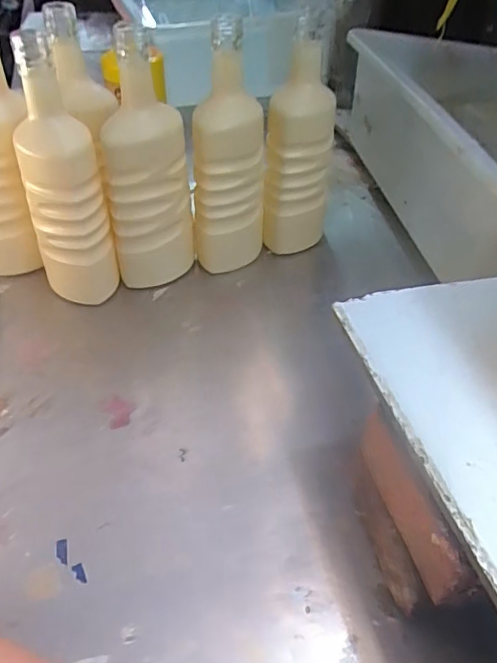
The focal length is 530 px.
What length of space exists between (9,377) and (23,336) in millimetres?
60

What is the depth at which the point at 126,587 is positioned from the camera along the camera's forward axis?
36.5cm

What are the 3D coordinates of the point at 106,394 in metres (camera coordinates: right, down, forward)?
(-0.132, 0.059, 0.489)

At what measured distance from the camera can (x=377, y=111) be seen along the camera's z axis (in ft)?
2.469

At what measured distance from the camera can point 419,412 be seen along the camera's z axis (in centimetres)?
33.3

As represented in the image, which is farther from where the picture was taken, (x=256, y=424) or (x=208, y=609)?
(x=256, y=424)

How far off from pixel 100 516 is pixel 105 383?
0.136 m

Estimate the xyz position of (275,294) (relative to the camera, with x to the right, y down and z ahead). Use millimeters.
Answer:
(31, -43, 618)

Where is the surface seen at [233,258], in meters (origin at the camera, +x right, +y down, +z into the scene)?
(-0.018, -0.087, 0.629)

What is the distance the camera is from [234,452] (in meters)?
0.447

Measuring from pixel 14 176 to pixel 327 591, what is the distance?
465 mm

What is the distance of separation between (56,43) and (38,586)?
0.433 meters

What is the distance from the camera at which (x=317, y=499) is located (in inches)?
16.44

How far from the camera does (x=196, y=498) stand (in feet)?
1.363

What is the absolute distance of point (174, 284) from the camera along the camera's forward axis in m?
0.613

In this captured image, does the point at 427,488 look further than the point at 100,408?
No

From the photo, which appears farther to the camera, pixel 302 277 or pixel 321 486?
pixel 302 277

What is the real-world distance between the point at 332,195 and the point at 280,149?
0.711ft

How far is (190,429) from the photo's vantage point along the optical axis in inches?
18.32

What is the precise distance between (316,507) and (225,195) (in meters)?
0.332

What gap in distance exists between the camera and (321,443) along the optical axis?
1.488 feet

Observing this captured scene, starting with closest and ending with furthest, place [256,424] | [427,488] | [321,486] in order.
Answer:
[427,488] → [321,486] → [256,424]

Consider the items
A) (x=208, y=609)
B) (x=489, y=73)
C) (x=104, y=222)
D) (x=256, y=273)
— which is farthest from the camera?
(x=489, y=73)
